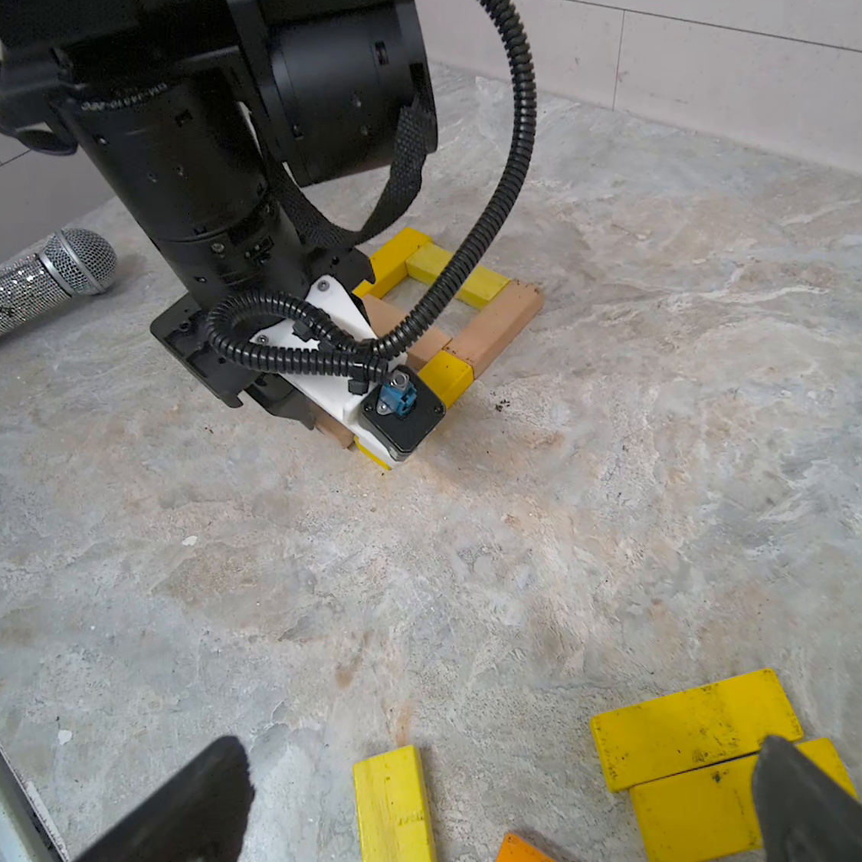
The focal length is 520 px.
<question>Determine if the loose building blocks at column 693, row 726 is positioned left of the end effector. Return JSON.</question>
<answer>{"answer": false}</answer>
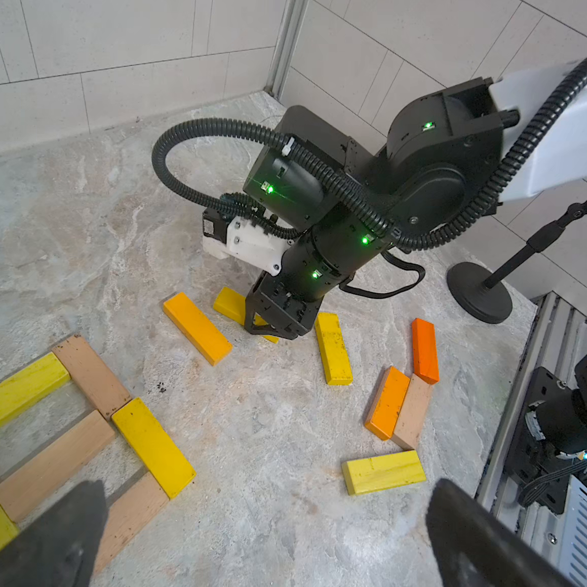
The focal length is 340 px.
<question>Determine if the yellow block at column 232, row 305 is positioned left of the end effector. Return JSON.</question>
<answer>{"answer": true}</answer>
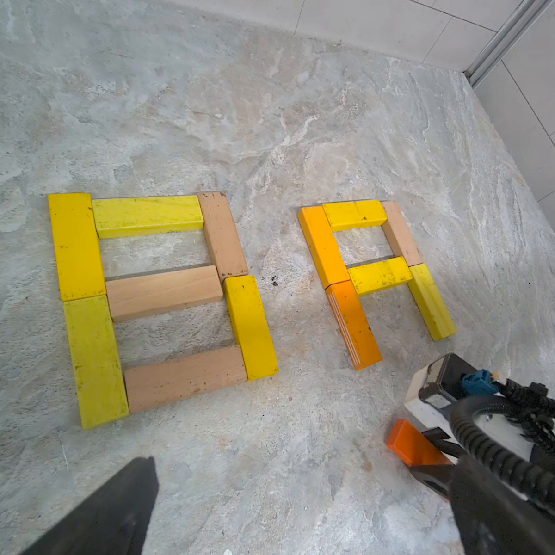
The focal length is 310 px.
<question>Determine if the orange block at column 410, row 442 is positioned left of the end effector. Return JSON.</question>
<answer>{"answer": false}</answer>
